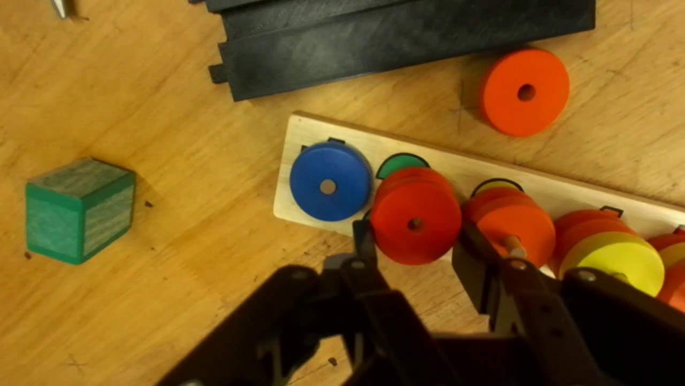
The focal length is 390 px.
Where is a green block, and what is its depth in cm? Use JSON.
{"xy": [53, 223], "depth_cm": 17.9}
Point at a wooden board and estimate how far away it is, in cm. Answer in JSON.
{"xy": [449, 168], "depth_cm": 18.4}
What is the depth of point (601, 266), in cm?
15.6
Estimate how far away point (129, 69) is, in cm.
19.1
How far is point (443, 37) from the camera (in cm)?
15.8
